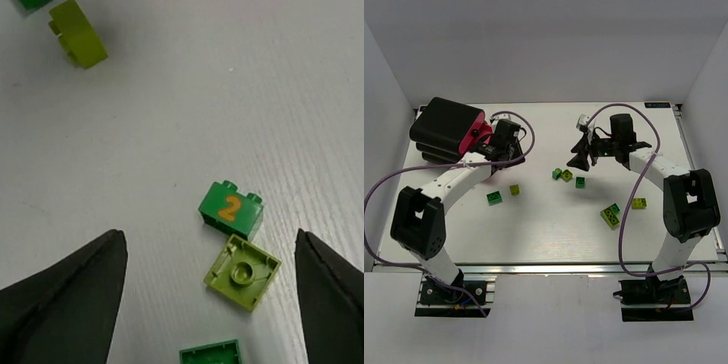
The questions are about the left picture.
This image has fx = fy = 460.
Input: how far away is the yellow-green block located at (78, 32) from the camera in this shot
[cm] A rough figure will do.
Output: approximately 30 cm
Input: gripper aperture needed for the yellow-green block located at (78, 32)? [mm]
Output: approximately 24 mm
